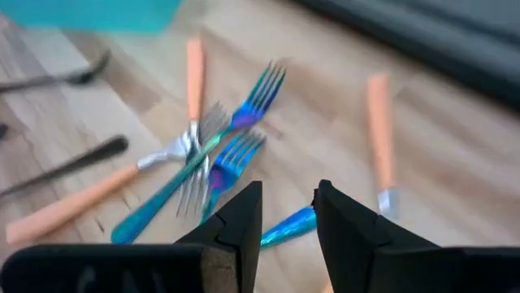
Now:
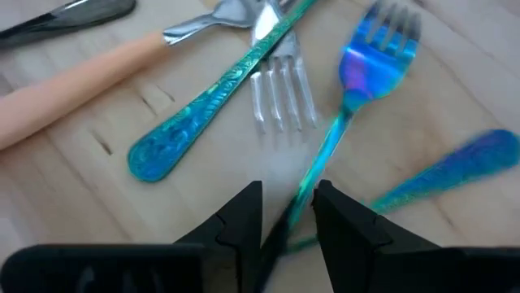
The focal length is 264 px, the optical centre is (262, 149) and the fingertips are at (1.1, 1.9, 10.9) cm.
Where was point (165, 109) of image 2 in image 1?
[135, 205]
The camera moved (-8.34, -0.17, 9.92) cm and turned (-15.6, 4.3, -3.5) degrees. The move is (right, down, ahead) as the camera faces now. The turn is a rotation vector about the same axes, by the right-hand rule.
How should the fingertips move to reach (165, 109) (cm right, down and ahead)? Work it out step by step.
In image 1: (135, 205)
Lens distortion: small
Without the rotation = (135, 205) rotated by (15.6, -4.3, 3.5) degrees = (111, 124)
Disparity in x = 111 - 165 = -54 px
Pixels from centre = 111 - 262 = -151 px
Depth = (focal length · move right - pixels from centre · move ahead) / disparity = (264 · (-8.34) - (-151) · 9.92) / (-54) = (-2201.76 - (-1497.92)) / (-54) = -703.84 / (-54) = 13.0 cm
Right of the camera = (x - centre x) · depth / focal length = (165 - 262) · 13.0 / 264 = -4.8 cm
Down from the camera = (y - centre y) · depth / focal length = (109 - 149) · 13.0 / 264 = -2.0 cm
From the fingertips = (right, down, depth) - fingertips = (-4.8, -2.0, 13.0) - (1.1, 1.9, 10.9) = (-5.9, -3.9, 2.1) cm
Would the fingertips close on that exact spot? no
